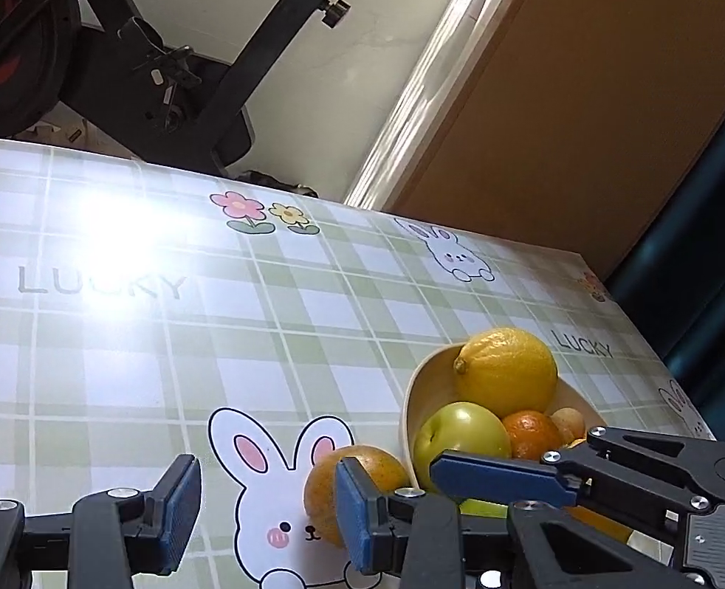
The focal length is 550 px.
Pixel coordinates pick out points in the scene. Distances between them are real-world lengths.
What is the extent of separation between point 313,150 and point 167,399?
1.099m

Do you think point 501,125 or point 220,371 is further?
point 501,125

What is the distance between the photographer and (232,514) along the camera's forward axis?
0.198 m

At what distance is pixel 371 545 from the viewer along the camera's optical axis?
0.097m

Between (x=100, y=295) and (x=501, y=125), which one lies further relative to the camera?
(x=501, y=125)

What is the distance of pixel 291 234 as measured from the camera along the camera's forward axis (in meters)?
0.378

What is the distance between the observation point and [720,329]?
0.591 metres

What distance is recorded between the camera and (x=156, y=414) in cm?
21.5

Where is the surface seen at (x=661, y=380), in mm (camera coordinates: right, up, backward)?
(323, -82, -522)

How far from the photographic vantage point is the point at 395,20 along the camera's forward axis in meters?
1.076

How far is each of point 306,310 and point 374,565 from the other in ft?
0.751

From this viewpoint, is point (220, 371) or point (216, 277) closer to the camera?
point (220, 371)

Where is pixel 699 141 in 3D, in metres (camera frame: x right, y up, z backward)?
(0.438, 0.199, -0.591)

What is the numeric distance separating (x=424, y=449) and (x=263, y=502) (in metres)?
0.075

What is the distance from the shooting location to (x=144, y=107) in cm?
94.0

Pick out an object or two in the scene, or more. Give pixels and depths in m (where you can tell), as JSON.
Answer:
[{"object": "exercise bike", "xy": [145, 47], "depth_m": 0.689}, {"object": "bowl", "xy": [414, 401], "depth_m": 0.267}, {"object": "orange", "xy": [323, 492]}]

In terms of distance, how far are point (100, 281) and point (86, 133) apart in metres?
1.015

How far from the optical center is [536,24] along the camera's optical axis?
54.8 centimetres
